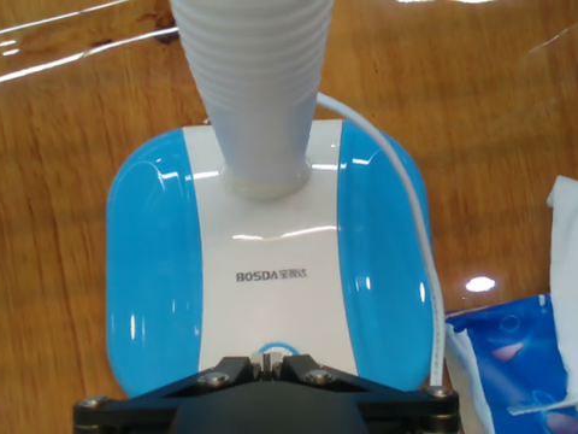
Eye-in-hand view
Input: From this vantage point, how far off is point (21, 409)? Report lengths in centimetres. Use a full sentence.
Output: The camera sees point (21, 409) at a depth of 28.3 cm.
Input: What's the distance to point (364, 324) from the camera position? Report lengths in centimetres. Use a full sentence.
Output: The distance from the camera to point (364, 324) is 26.6 cm.
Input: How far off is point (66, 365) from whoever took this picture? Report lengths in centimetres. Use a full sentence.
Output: The camera is separated from point (66, 365) by 28.7 cm.
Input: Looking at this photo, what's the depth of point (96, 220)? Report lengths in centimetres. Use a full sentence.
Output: From the lens, point (96, 220) is about 29.9 cm away.
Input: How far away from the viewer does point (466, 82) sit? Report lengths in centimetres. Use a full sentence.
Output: Point (466, 82) is at a depth of 32.1 cm.
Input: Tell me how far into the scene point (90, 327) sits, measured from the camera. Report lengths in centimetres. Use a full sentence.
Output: Measured from the camera, point (90, 327) is 29.1 cm away.
